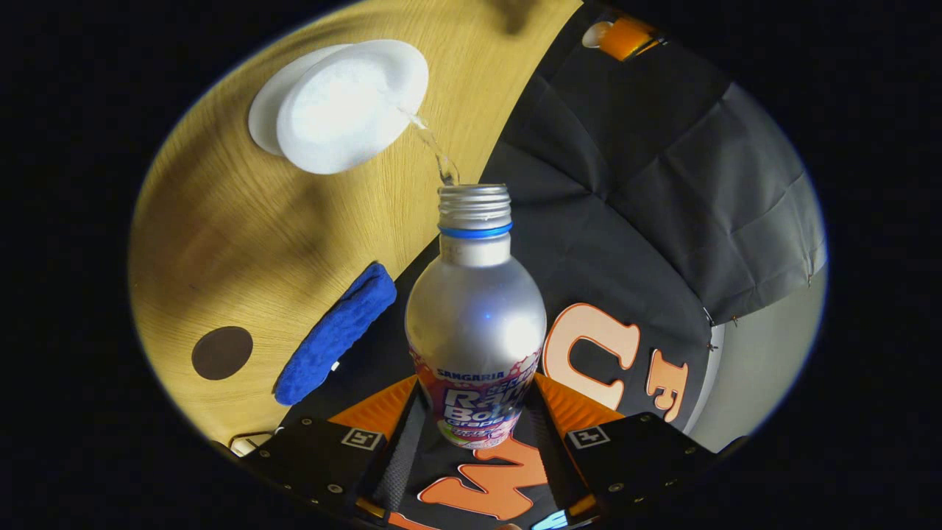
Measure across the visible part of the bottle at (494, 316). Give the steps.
Real span ≈ 5.1 cm
Edge pixels: (405, 316), (545, 316)
Apparent span = 545 - 405 = 140 px
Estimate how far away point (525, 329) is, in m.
0.076
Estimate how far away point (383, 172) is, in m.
0.237
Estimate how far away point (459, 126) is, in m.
0.300
